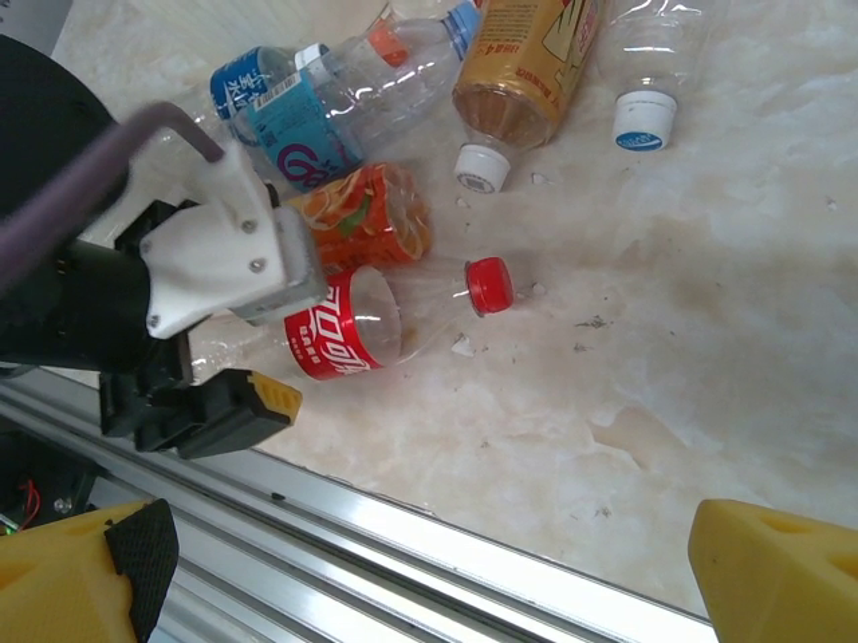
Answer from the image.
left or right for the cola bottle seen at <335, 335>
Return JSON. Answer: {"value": "left"}
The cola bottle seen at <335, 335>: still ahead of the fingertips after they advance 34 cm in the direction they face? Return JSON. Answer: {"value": false}
